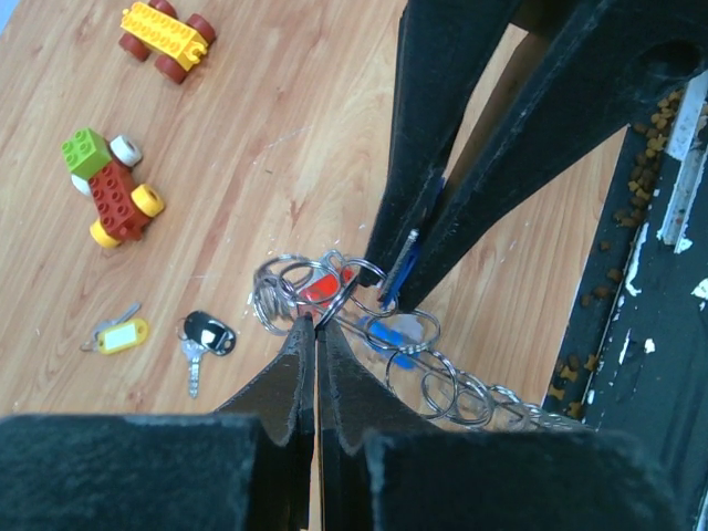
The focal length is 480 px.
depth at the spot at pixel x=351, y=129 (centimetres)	37.3
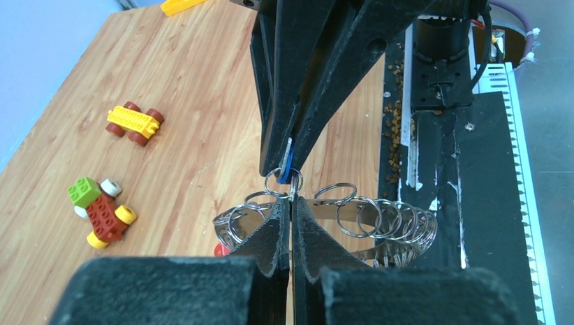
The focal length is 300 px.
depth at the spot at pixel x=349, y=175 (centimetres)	36.3
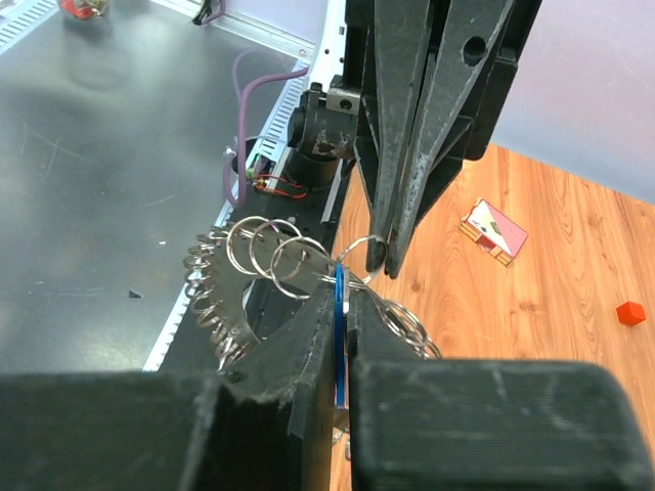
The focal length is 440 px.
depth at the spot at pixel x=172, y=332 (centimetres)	45.2
